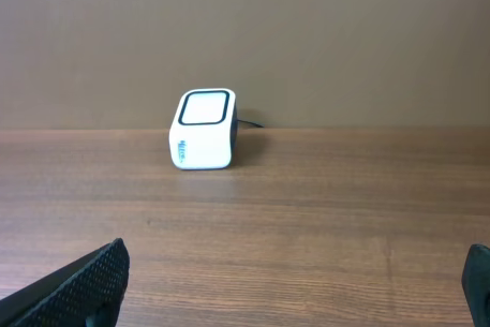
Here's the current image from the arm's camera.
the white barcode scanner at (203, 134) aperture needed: 9.6 centimeters
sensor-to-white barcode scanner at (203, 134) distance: 50.2 centimeters
